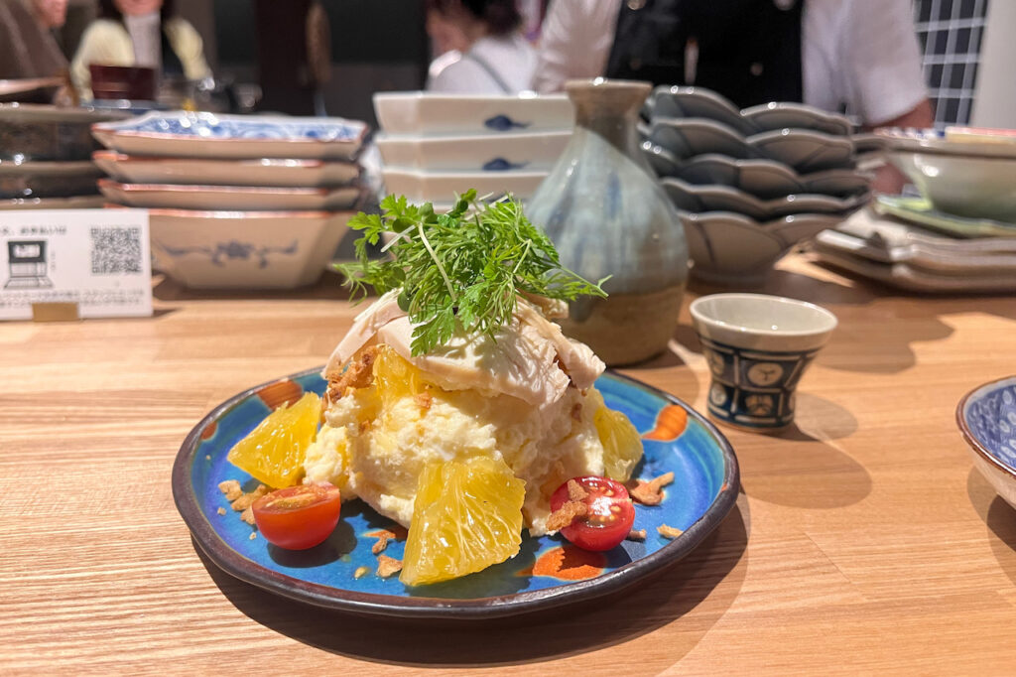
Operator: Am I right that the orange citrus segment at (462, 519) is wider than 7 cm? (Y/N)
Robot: N.
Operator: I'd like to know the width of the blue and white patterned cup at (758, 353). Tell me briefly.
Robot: Somewhere near 5.3 cm.
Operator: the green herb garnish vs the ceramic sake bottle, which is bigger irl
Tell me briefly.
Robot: The ceramic sake bottle.
